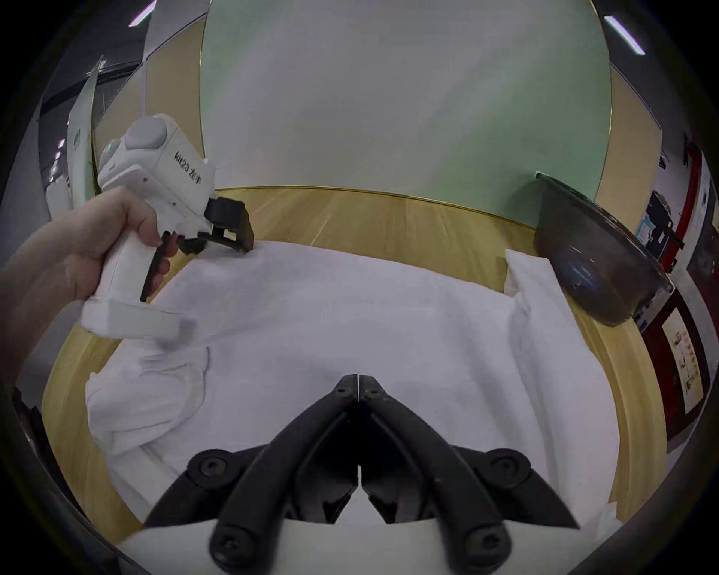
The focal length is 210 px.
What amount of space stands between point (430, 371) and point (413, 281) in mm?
109

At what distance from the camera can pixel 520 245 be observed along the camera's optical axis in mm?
356

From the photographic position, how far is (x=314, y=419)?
0.07 m

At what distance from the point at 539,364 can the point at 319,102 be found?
1.952 ft

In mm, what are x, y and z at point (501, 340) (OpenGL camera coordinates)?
(148, -55, -185)

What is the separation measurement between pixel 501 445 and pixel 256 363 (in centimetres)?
21.8

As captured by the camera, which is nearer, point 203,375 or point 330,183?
point 203,375

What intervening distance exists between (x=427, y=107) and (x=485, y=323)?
43.0 cm

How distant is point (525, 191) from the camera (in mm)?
374

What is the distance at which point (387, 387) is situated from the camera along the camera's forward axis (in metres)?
0.16

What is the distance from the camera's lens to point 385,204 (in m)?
0.43

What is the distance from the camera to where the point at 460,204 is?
0.45 meters

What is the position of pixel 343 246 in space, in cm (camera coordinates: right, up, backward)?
(-2.4, 6.1, -30.6)

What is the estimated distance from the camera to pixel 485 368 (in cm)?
16.6

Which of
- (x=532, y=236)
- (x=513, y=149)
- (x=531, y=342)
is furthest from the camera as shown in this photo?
(x=532, y=236)

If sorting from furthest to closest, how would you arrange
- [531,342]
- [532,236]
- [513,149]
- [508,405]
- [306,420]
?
[532,236]
[513,149]
[531,342]
[508,405]
[306,420]

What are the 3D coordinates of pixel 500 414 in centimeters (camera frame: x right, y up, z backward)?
(11.9, -10.7, -13.3)

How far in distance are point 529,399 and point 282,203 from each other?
0.52 m

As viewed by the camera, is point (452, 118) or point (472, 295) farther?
point (452, 118)

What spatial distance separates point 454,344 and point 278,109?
1.926 ft

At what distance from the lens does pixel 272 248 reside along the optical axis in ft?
0.87

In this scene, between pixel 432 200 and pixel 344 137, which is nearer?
pixel 344 137

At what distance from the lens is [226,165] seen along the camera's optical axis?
1.559ft
